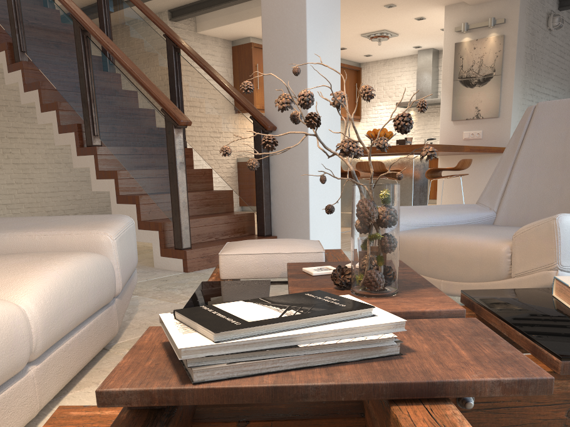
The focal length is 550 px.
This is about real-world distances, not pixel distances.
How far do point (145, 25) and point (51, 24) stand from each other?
906mm

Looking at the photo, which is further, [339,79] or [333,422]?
[339,79]

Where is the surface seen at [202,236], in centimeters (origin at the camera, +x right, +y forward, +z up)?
(-65, 436, -18)

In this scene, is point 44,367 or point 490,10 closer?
point 44,367

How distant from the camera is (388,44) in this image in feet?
33.7

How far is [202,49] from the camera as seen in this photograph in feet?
30.3

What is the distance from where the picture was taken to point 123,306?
92.5 inches

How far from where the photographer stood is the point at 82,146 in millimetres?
4672

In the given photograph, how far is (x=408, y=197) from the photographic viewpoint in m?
6.18

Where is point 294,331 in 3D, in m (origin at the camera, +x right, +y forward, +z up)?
(0.01, 0.88, -0.19)

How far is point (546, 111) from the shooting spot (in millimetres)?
2745

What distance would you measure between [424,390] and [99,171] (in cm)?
411

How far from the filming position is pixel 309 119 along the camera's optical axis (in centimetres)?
137

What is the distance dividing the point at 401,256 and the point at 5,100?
7732 millimetres

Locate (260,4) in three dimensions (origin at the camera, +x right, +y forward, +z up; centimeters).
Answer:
(-34, 828, 288)

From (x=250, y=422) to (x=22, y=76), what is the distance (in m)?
4.90

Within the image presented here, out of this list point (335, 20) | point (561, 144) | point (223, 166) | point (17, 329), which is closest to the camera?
point (17, 329)

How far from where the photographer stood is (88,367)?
6.53 ft

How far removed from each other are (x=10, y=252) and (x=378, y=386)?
188cm

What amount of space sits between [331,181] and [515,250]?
2.74 meters

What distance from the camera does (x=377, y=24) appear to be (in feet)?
29.2

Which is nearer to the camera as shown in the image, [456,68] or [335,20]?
[335,20]

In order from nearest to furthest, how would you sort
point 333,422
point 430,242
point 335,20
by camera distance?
point 333,422 → point 430,242 → point 335,20
